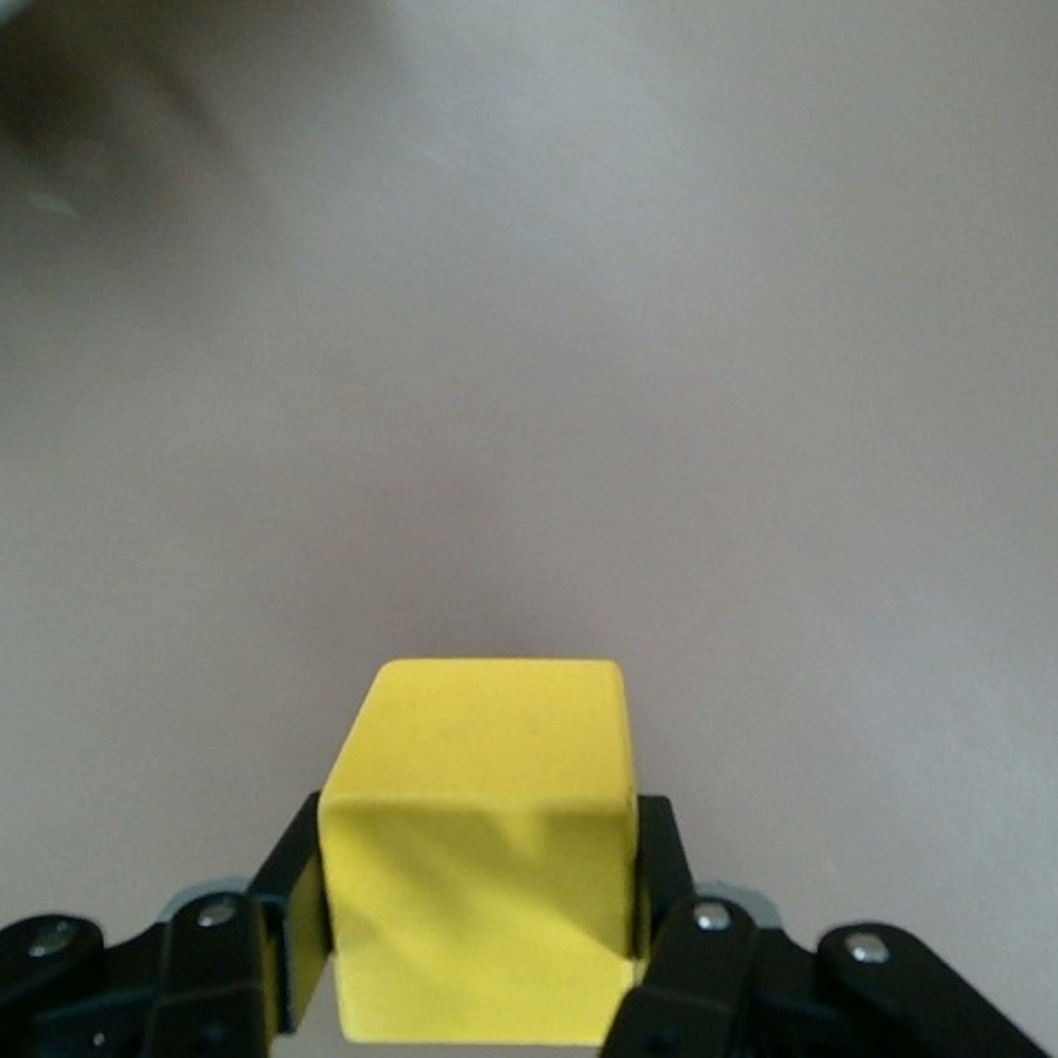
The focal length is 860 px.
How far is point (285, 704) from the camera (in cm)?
42.7
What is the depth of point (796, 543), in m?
0.416
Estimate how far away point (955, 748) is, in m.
0.442
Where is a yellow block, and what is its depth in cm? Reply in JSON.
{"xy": [479, 805], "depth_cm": 12.7}
